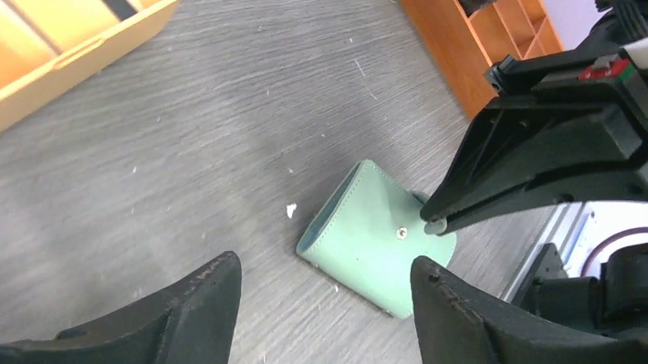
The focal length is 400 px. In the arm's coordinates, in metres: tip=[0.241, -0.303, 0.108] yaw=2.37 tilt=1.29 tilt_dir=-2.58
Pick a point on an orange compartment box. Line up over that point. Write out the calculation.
Orange compartment box: at (26, 48)
Going straight down, the gripper lands at: (219, 290)
Gap right in the image ≈ -0.107 m
Gap up in the image ≈ 0.093 m
Image right, in the arm's axes = (cos(yaw), sin(yaw)) = (cos(2.37), sin(2.37)) = (-0.717, 0.697)
Image up, in the arm's axes = (-sin(yaw), cos(yaw)) = (-0.697, -0.717)
Move = gap right * image right + gap up * image up = -0.107 * (-0.717, 0.697) + 0.093 * (-0.697, -0.717) = (0.012, -0.141) m
Goal = tip + move = (0.241, -0.303) + (0.012, -0.141) = (0.253, -0.444) m
Length of the move = sqrt(0.012^2 + (-0.141)^2) = 0.142 m
Lined up before moving (within 0.02 m)? 0.142 >= 0.02, so no
